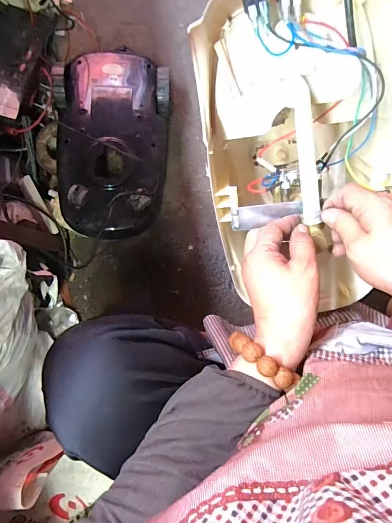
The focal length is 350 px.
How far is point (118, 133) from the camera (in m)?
0.67
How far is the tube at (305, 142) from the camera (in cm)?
37.2
